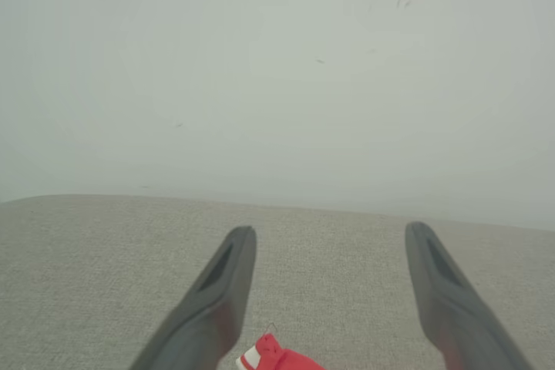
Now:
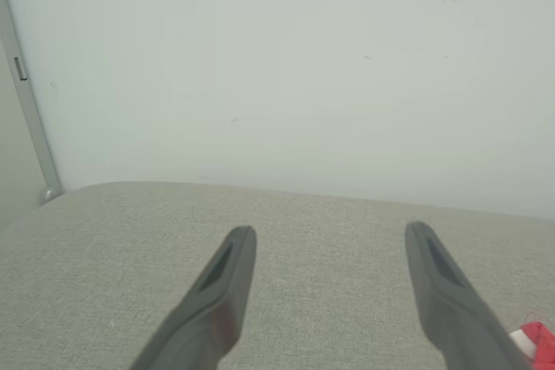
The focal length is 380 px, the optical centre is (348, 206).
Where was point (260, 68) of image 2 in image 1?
[205, 71]
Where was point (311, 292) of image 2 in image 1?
[257, 320]
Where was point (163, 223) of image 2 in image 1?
[92, 244]
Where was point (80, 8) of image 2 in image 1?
[0, 3]
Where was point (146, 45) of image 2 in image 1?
[76, 44]
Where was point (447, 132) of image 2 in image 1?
[402, 139]
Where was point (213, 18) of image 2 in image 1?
[151, 16]
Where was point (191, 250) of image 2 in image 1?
[123, 276]
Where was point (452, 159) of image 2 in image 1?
[407, 166]
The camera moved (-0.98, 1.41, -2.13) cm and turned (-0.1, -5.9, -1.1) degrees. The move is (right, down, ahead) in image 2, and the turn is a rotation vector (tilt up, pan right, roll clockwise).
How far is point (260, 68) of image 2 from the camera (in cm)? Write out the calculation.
Match in image 1: (205, 71)
Lens distortion: small
Without the rotation = (205, 71) rotated by (0.1, 5.9, 1.1) degrees = (251, 72)
Disparity in x = 251 − 260 = -9 px, too small to triangulate
Depth ≈ 59.9 cm
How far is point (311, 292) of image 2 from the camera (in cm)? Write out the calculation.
Match in image 1: (257, 320)
Lens distortion: small
Without the rotation = (257, 320) rotated by (0.1, 5.9, 1.1) degrees = (295, 316)
Disparity in y = 316 − 292 = 24 px
Pixels from centre = 316 − 206 = 110 px
Depth = (focal length × move down − pixels from centre × move ahead) ÷ disparity = (380 × 1.41 − 110 × (-2.13)) ÷ 24 = (535.8 − (-234.3)) ÷ 24 = 770.1 ÷ 24 = 32.1 cm
